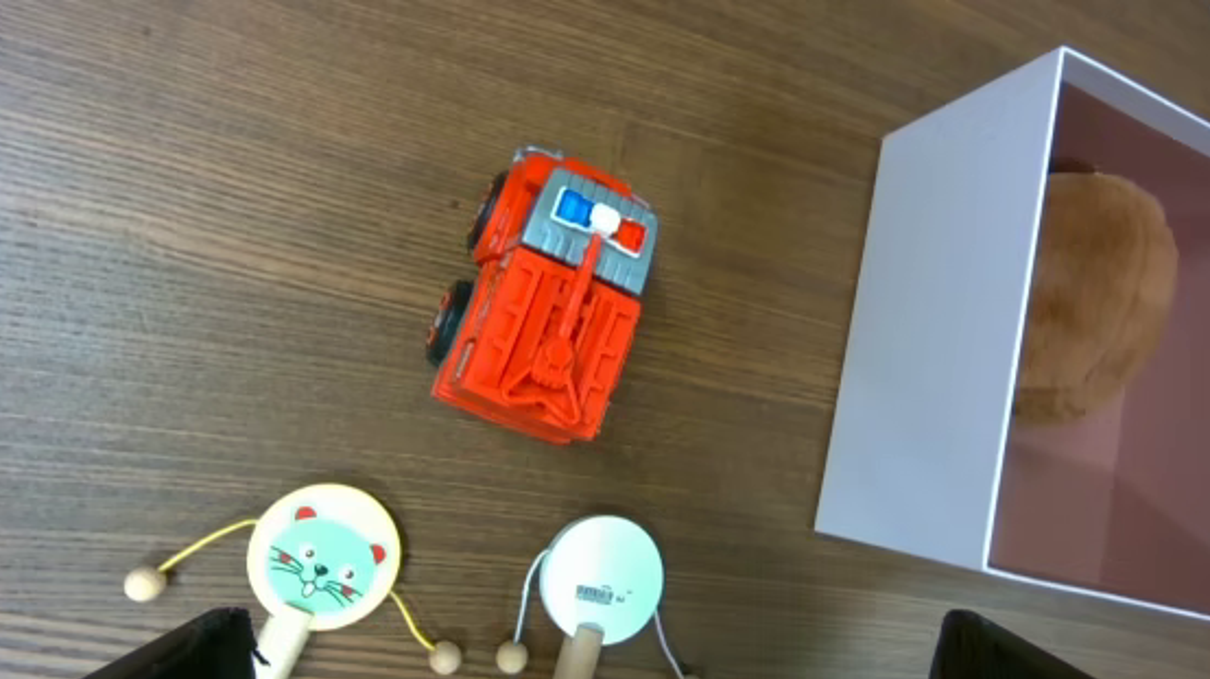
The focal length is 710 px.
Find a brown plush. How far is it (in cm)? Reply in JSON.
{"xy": [1108, 252], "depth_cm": 27.1}
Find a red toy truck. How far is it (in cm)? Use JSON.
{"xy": [531, 337], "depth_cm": 21.0}
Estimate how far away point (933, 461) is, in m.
0.263
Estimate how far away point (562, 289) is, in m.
0.214
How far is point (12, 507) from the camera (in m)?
0.222
